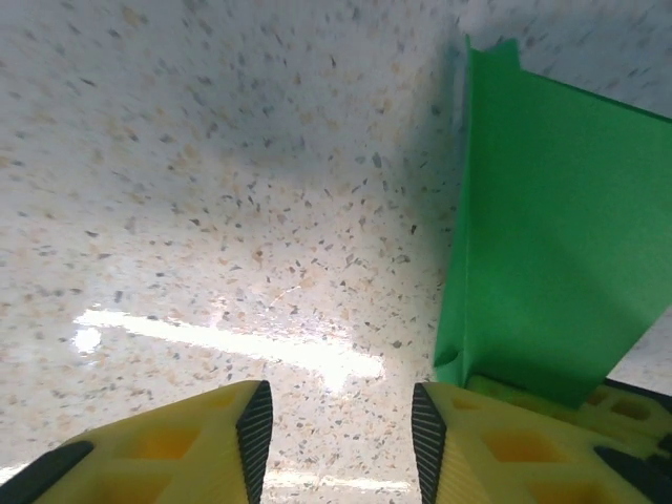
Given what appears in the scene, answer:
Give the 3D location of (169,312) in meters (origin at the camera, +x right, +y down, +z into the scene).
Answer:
(-0.057, 0.021, 0.139)

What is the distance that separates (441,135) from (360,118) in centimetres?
3.0

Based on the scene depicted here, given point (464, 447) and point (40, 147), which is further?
point (40, 147)

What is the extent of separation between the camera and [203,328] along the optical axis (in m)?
0.144

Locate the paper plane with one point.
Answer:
(557, 231)

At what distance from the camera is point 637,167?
103 mm

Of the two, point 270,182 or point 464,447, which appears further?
point 270,182

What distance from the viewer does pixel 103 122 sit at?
4.60 inches

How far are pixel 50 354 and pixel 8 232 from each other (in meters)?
0.042

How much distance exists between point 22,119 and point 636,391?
0.677 feet

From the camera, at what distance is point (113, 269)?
13.0cm

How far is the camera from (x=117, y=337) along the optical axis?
0.451 ft

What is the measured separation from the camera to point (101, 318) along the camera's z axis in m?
0.134

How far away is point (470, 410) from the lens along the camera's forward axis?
2.90 inches

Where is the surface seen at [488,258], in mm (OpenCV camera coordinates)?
(50, 2, 134)

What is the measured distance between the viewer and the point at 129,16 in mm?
110

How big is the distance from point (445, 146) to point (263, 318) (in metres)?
0.090
